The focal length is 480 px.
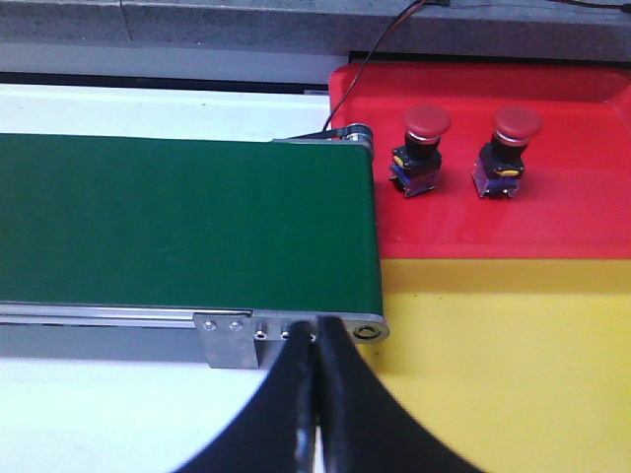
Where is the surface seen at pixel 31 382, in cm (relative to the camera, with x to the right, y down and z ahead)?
(-18.4, 10.3, 32.1)

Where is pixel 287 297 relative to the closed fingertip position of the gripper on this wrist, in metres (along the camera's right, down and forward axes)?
(-0.018, 0.010, 0.169)

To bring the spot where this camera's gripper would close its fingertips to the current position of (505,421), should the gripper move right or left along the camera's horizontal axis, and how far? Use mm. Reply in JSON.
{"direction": "right", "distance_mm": 118}

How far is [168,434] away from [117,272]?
104mm

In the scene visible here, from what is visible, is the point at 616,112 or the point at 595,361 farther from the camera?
the point at 616,112

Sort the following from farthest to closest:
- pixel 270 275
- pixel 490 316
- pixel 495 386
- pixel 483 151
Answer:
pixel 483 151 → pixel 490 316 → pixel 495 386 → pixel 270 275

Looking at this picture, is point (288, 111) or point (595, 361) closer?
point (595, 361)

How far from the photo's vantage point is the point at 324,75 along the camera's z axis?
20.75 inches

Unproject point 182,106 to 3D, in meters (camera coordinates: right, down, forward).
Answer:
(-0.137, -0.125, 0.515)

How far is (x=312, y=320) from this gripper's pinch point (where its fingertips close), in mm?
161

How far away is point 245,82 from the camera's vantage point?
53.7cm

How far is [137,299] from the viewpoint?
0.283 metres

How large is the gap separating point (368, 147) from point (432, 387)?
179 mm

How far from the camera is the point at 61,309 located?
0.922 feet

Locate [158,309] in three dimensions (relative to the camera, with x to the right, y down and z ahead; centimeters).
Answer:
(-8.9, 4.9, 28.1)

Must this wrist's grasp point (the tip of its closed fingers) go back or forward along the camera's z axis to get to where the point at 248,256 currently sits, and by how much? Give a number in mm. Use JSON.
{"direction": "forward", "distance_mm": 188}

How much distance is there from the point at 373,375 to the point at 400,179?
346 millimetres

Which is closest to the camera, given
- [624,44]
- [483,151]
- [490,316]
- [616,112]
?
[490,316]

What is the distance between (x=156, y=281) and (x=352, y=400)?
236 mm

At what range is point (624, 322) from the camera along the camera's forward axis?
35.4cm

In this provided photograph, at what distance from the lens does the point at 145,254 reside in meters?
0.304

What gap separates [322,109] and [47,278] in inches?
12.69

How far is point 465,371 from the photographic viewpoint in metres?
0.329

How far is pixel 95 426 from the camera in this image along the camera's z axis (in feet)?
0.998

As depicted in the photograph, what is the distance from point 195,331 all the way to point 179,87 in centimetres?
31.7

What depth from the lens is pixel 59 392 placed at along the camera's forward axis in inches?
12.49

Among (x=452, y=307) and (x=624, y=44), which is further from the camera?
(x=624, y=44)
